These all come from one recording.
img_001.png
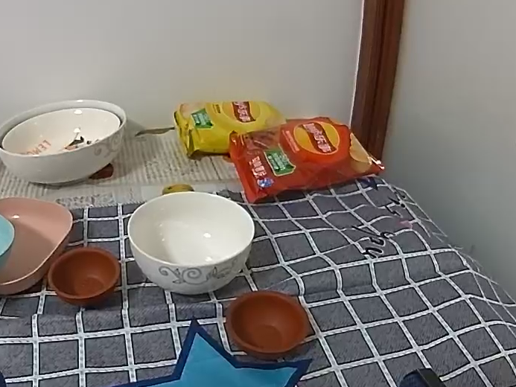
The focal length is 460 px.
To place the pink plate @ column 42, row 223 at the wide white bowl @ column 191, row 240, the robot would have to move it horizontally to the right in the image.
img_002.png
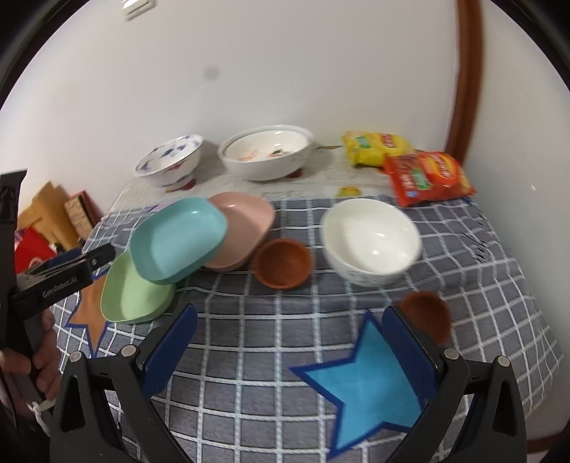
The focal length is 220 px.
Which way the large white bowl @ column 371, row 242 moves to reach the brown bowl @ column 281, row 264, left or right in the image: left.
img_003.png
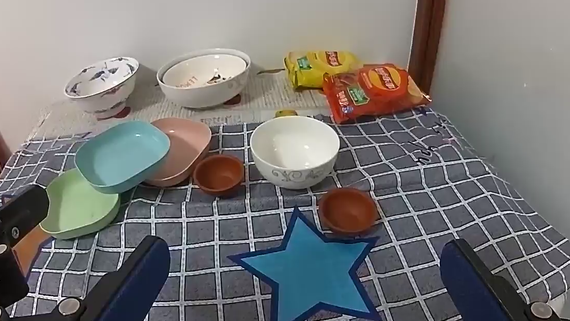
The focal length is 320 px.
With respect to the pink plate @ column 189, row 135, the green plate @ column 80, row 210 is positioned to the left in the frame.
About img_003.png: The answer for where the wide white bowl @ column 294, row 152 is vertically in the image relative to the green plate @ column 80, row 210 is up.
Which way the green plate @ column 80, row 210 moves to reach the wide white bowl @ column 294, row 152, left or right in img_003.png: right.
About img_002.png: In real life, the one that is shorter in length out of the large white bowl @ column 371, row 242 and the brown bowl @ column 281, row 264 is the brown bowl.
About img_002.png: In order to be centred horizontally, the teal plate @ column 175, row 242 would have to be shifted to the right.
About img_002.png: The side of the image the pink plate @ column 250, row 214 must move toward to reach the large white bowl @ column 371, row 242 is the right.
